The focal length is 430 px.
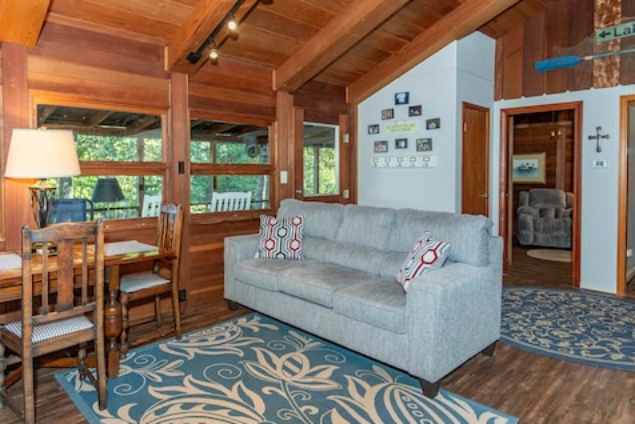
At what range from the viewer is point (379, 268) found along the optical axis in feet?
10.9

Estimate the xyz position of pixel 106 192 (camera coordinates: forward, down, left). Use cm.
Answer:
(358, -17, 179)

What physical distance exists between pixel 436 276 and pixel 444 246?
1.07 ft

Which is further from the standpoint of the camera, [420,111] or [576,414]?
[420,111]

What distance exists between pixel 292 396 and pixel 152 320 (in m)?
1.84

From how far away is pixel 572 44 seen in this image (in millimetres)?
4706

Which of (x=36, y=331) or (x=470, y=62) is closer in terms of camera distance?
(x=36, y=331)

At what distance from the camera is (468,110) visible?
16.0 feet

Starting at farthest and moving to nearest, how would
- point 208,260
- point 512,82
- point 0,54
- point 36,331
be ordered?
point 512,82 → point 208,260 → point 0,54 → point 36,331

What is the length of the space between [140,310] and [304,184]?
2.30m

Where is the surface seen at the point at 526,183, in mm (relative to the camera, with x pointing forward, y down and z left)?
(8630, -596, -4221)

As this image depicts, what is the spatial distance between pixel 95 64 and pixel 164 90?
1.98 ft

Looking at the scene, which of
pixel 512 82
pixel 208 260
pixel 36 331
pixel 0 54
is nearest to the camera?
pixel 36 331

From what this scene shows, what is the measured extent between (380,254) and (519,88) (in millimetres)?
3186

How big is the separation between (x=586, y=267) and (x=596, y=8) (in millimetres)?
2844

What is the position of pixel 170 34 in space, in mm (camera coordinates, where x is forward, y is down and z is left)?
(3603, -1558, 1288)

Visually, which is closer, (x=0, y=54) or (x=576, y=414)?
(x=576, y=414)

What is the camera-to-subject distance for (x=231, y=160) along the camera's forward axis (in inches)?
175

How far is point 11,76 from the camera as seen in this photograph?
2.97 metres

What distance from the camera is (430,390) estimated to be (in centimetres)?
252

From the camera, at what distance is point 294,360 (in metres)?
2.98

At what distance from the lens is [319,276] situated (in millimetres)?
3230

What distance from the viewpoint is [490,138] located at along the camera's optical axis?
210 inches
